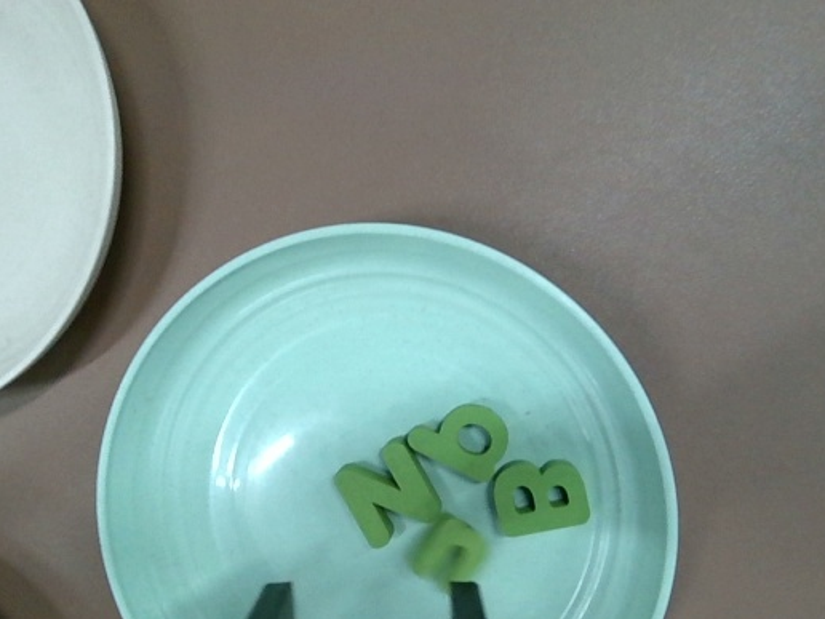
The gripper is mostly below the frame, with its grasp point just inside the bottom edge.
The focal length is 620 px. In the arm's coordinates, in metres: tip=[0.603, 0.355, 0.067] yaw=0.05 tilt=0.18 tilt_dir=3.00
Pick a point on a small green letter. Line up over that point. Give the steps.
Small green letter: at (538, 499)
Going straight down, the gripper lands at: (411, 534)
Offset right in the image ~ 0.046 m
Offset up in the image ~ 0.017 m
Image right, in the arm's axes = (cos(yaw), sin(yaw)) = (cos(0.05), sin(0.05)) = (0.999, 0.050)
Image up, in the arm's axes = (-sin(yaw), cos(yaw)) = (-0.050, 0.999)
Move = offset right * image right + offset up * image up = 0.046 * (0.999, 0.050) + 0.017 * (-0.050, 0.999) = (0.045, 0.019) m
Goal = tip + move = (0.603, 0.355) + (0.045, 0.019) = (0.648, 0.374) m
Distance to move = sqrt(0.045**2 + 0.019**2) = 0.049 m
Already lined up (within 0.02 m)? 0.049 >= 0.02, so no
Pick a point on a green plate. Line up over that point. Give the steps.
Green plate: at (338, 336)
Going straight down, the gripper lands at: (411, 534)
Offset right in the image ~ -0.025 m
Offset up in the image ~ 0.072 m
Image right, in the arm's axes = (cos(yaw), sin(yaw)) = (cos(0.05), sin(0.05)) = (0.999, 0.050)
Image up, in the arm's axes = (-sin(yaw), cos(yaw)) = (-0.050, 0.999)
Move = offset right * image right + offset up * image up = -0.025 * (0.999, 0.050) + 0.072 * (-0.050, 0.999) = (-0.029, 0.071) m
Goal = tip + move = (0.603, 0.355) + (-0.029, 0.071) = (0.574, 0.426) m
Distance to move = sqrt((-0.029)**2 + 0.071**2) = 0.077 m
Already lined up (within 0.02 m)? 0.077 >= 0.02, so no
